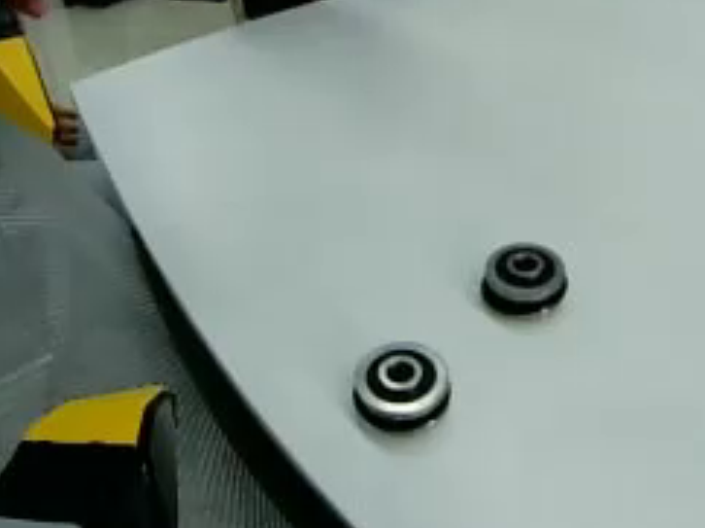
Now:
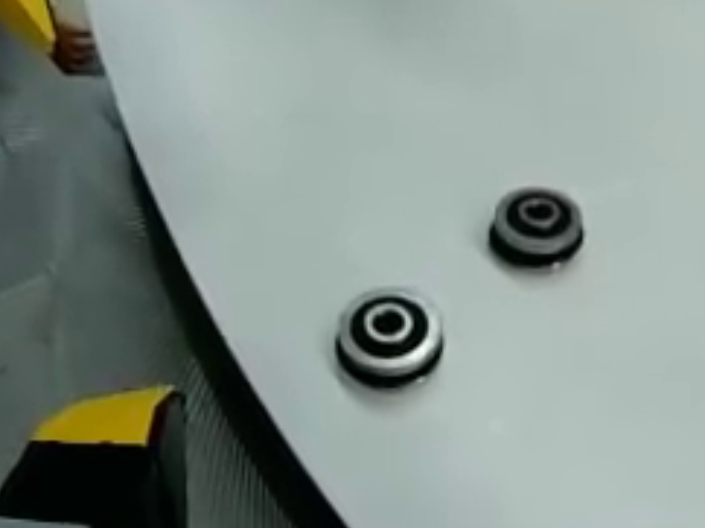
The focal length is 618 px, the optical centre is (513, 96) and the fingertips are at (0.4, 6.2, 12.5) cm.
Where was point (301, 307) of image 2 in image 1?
[316, 364]
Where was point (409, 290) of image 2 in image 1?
[415, 342]
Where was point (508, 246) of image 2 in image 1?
[499, 297]
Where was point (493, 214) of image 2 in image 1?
[484, 269]
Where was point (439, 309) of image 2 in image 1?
[443, 358]
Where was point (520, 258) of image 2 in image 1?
[511, 307]
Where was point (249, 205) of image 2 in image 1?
[254, 276]
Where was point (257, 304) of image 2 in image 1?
[274, 364]
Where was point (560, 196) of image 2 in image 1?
[544, 250]
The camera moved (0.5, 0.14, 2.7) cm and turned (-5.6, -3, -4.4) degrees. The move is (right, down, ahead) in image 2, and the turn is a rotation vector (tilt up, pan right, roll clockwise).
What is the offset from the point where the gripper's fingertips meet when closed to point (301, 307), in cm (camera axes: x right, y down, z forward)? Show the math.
In image 1: (316, 364)
Lens distortion: too large to triangulate
Estimated depth ≈ 25.2 cm
Right of the camera ≈ -9.4 cm
Down from the camera ≈ 9.4 cm
Offset = (right, down, depth) - fingertips = (-9.4, 9.4, 25.2) - (0.4, 6.2, 12.5) = (-9.8, 3.2, 12.7) cm
Between the fingers? no
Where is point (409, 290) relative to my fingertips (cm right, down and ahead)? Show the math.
In image 1: (415, 342)
Lens distortion: too large to triangulate
Estimated depth ≈ 24.5 cm
Right of the camera ≈ -4.3 cm
Down from the camera ≈ 8.0 cm
Offset = (right, down, depth) - fingertips = (-4.3, 8.0, 24.5) - (0.4, 6.2, 12.5) = (-4.7, 1.8, 12.0) cm
Between the fingers? no
